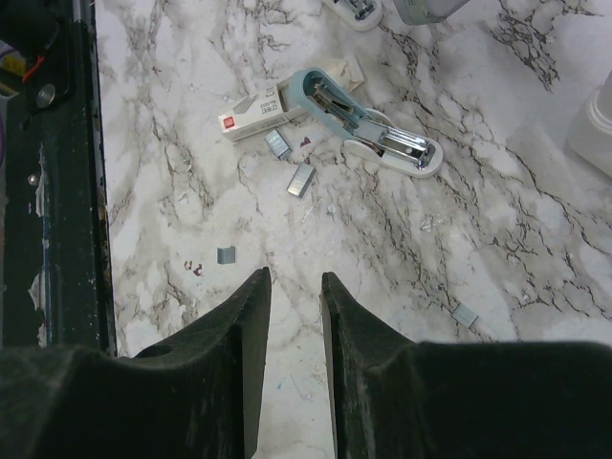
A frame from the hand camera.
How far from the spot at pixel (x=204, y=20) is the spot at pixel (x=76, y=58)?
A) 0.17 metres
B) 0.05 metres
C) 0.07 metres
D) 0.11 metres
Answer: A) 0.17 metres
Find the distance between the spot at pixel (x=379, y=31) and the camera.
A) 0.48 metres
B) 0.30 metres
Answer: B) 0.30 metres
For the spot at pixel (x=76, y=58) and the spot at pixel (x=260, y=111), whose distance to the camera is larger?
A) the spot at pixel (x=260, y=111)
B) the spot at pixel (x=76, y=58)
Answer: B) the spot at pixel (x=76, y=58)
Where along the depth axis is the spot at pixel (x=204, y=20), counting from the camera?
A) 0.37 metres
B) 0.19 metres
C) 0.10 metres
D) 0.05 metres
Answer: A) 0.37 metres
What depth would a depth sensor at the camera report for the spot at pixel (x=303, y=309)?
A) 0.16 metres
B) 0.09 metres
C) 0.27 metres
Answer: C) 0.27 metres
